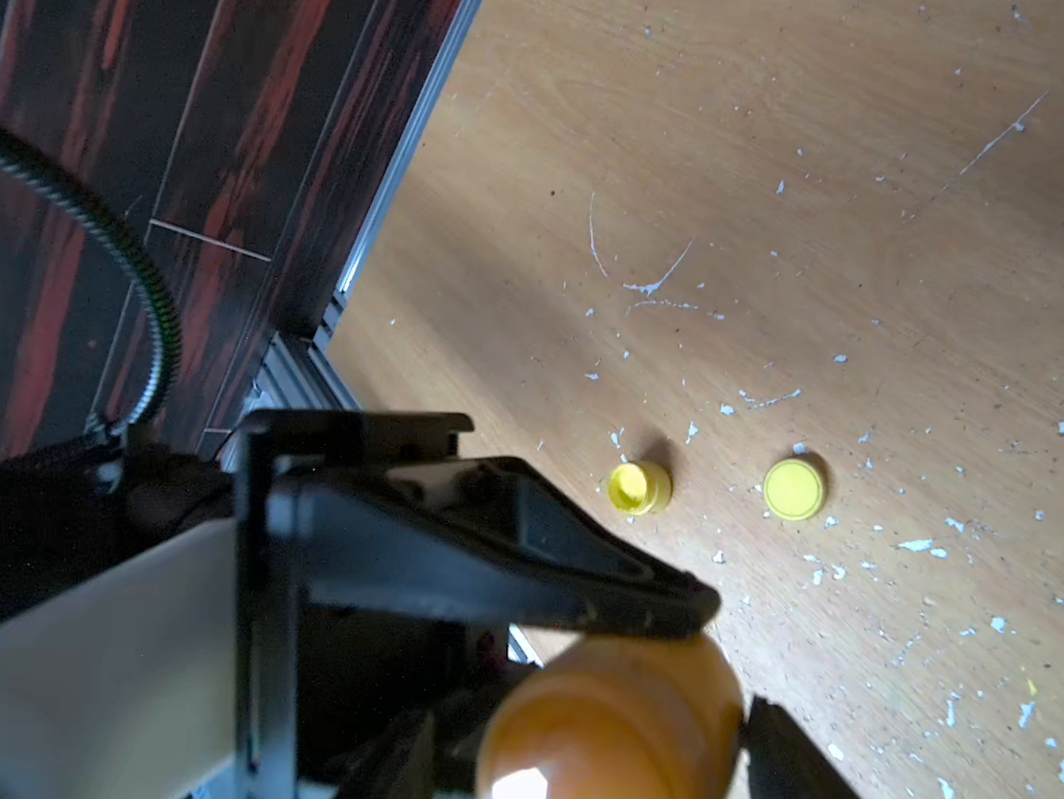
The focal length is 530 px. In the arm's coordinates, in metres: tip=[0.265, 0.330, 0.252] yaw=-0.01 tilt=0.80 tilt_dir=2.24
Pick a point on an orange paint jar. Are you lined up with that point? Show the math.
Orange paint jar: at (608, 778)
Going straight down, the gripper lands at: (578, 737)
Offset right in the picture ≈ 0.017 m
Offset up in the picture ≈ 0.004 m
Picture right, in the arm's axes = (cos(yaw), sin(yaw)) = (cos(-0.01), sin(-0.01)) = (1.000, -0.010)
Picture up, in the arm's axes = (-sin(yaw), cos(yaw)) = (0.010, 1.000)
Move = offset right × picture right + offset up × picture up = 0.017 × (1.000, -0.010) + 0.004 × (0.010, 1.000) = (0.017, 0.004) m
Target = tip + move = (0.265, 0.330) + (0.017, 0.004) = (0.282, 0.334) m
Distance to move = √(0.017² + 0.004²) = 0.017 m
Lined up (within 0.02 m)? 0.017 < 0.02, so yes
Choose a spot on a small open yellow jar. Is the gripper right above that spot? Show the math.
Small open yellow jar: at (639, 487)
Going straight down, the gripper lands at: (578, 737)
Offset right in the picture ≈ -0.099 m, after correcting for the viewing angle (in raw pixels, the point is right of the landing spot)
Offset up in the picture ≈ 0.050 m
Picture right, in the arm's axes = (cos(yaw), sin(yaw)) = (cos(-0.01), sin(-0.01)) = (1.000, -0.010)
Picture up, in the arm's axes = (-sin(yaw), cos(yaw)) = (0.010, 1.000)
Move = offset right × picture right + offset up × picture up = -0.099 × (1.000, -0.010) + 0.050 × (0.010, 1.000) = (-0.099, 0.051) m
Target = tip + move = (0.265, 0.330) + (-0.099, 0.051) = (0.166, 0.381) m
Distance to move = √((-0.099)² + 0.051²) = 0.111 m
Lined up (within 0.02 m)? 0.111 ≥ 0.02, so no
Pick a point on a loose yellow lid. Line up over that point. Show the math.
Loose yellow lid: at (793, 490)
Going straight down, the gripper lands at: (578, 737)
Offset right in the picture ≈ -0.009 m, after correcting for the viewing angle (in raw pixels, the point is right of the landing spot)
Offset up in the picture ≈ 0.047 m
Picture right, in the arm's axes = (cos(yaw), sin(yaw)) = (cos(-0.01), sin(-0.01)) = (1.000, -0.010)
Picture up, in the arm's axes = (-sin(yaw), cos(yaw)) = (0.010, 1.000)
Move = offset right × picture right + offset up × picture up = -0.009 × (1.000, -0.010) + 0.047 × (0.010, 1.000) = (-0.009, 0.047) m
Target = tip + move = (0.265, 0.330) + (-0.009, 0.047) = (0.256, 0.377) m
Distance to move = √((-0.009)² + 0.047²) = 0.048 m
Lined up already (within 0.02 m)? 0.048 ≥ 0.02, so no
